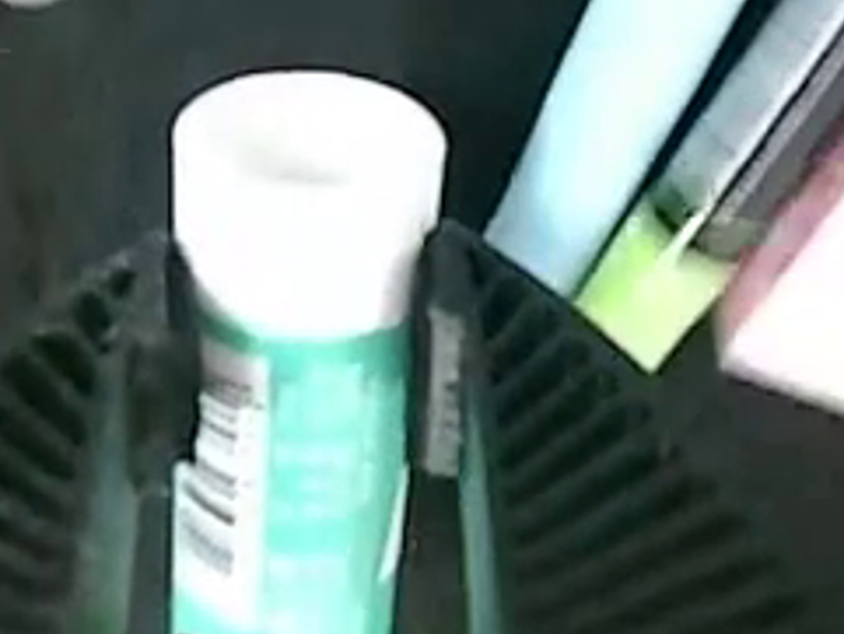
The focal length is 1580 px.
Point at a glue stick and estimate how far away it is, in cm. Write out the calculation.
Pixel: (306, 173)
Edges: (174, 502), (402, 506)
Span in the image = √((402 − 174)² + (506 − 502)²) = 228 px
Real span ≈ 1.9 cm
Distance from the camera = focal length × real span / span in the image = 1580 × 1.9 / 228 = 13.2 cm
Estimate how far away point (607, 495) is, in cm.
10.4
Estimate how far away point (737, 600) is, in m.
0.095
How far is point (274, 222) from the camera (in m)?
0.120
